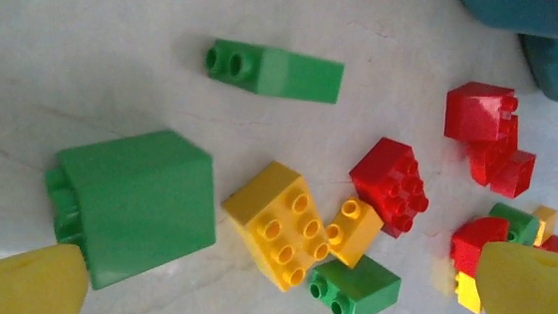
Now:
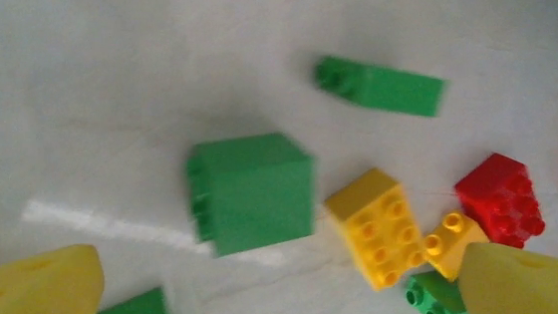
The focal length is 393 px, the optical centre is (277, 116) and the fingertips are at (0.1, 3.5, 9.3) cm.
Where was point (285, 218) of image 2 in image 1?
[181, 229]
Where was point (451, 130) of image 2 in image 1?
[345, 116]
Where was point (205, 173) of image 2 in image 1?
[74, 187]
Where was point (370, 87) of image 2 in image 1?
[268, 73]
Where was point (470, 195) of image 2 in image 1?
[365, 181]
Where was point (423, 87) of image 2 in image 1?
[324, 71]
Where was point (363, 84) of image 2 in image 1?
[260, 70]
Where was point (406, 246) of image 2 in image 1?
[310, 240]
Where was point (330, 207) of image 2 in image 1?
[229, 209]
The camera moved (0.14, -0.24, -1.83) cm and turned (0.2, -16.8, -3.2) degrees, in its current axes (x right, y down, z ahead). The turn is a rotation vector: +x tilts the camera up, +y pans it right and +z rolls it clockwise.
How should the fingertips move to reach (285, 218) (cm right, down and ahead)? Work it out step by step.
Same point in image 1: (181, 229)
Lens distortion: small
Corrected for the turn = (181, 229) rotated by (-0.2, 16.8, 3.2) degrees = (292, 225)
Parallax in x = 292 - 285 = 7 px, too small to triangulate
Depth by eye ~ 14.0 cm
Right of the camera = (x - centre x) * depth / focal length = (285 - 277) * 14.0 / 393 = 0.3 cm
Down from the camera = (y - centre y) * depth / focal length = (218 - 116) * 14.0 / 393 = 3.6 cm
Offset = (right, down, depth) - fingertips = (0.3, 3.6, 14.0) - (0.1, 3.5, 9.3) = (0.2, 0.1, 4.7) cm
Would closing now pinch that exact spot? no
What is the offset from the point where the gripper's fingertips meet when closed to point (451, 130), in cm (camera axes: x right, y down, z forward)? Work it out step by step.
Same point in image 1: (345, 116)
Lens distortion: small, but the shift is too small to rely on once the turn is undone
Depth by eye ~ 20.0 cm
Right of the camera = (x - centre x) * depth / focal length = (451 - 277) * 20.0 / 393 = 8.9 cm
Down from the camera = (y - centre y) * depth / focal length = (130 - 116) * 20.0 / 393 = 0.7 cm
Offset = (right, down, depth) - fingertips = (8.9, 0.7, 20.0) - (0.1, 3.5, 9.3) = (8.8, -2.8, 10.7) cm
Would closing now pinch that exact spot? no
